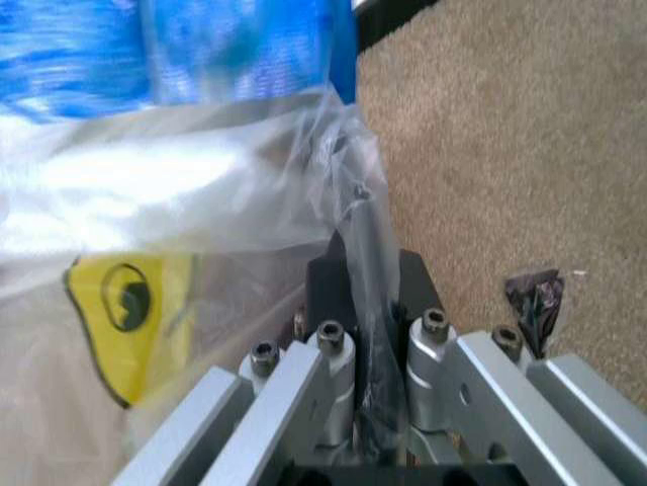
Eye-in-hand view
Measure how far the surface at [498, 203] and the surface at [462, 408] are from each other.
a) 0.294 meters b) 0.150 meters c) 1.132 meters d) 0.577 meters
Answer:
a
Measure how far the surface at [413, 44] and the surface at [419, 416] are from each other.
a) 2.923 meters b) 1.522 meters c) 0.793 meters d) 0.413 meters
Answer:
d
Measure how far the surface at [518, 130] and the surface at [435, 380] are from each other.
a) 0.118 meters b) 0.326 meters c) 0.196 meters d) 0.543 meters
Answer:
b
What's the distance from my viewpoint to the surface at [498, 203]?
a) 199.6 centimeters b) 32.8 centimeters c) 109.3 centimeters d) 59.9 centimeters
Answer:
b
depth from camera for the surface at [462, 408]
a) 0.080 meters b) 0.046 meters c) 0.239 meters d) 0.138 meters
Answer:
a
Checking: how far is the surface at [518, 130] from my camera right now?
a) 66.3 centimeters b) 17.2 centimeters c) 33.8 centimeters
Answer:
c
